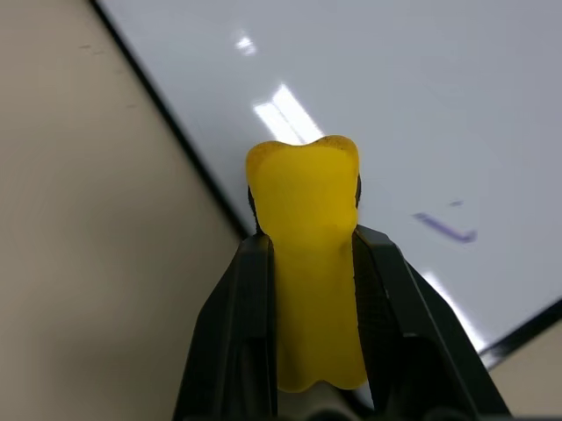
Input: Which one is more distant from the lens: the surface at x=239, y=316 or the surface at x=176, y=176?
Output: The surface at x=176, y=176
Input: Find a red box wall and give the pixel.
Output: No red box wall in view
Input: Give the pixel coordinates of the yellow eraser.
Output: x=307, y=262
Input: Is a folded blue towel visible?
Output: No
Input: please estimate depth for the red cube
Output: Red cube not visible
